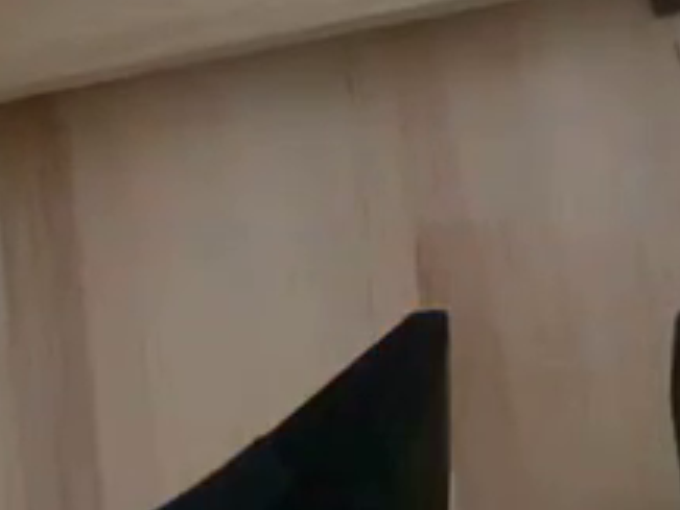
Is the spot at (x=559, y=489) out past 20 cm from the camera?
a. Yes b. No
a
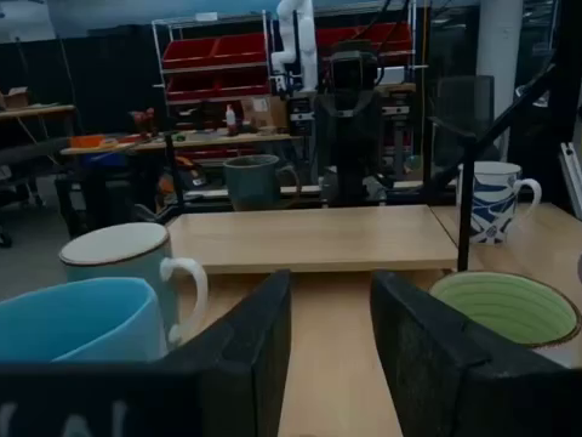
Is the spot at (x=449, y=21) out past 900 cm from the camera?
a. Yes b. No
b
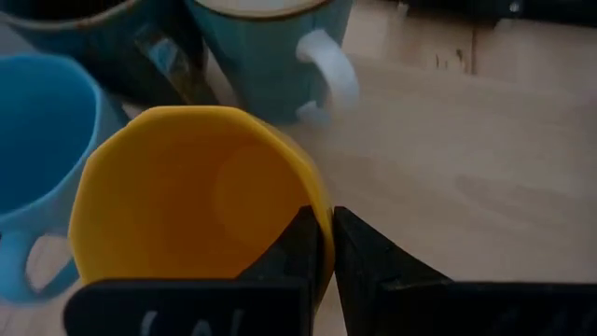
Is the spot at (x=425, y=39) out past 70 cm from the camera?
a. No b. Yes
a
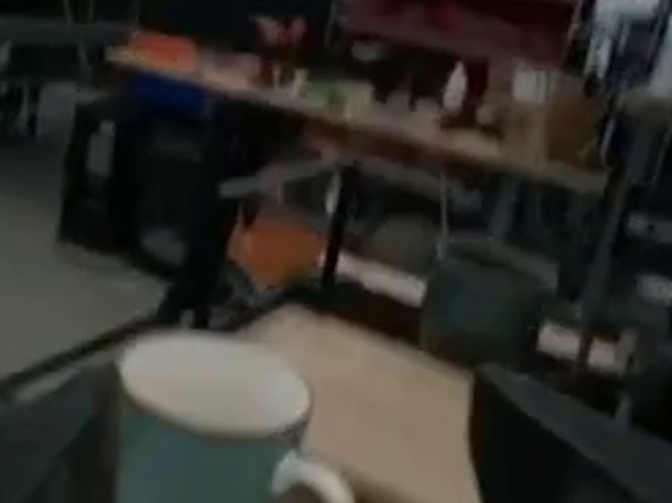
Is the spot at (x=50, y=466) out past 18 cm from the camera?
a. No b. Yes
a
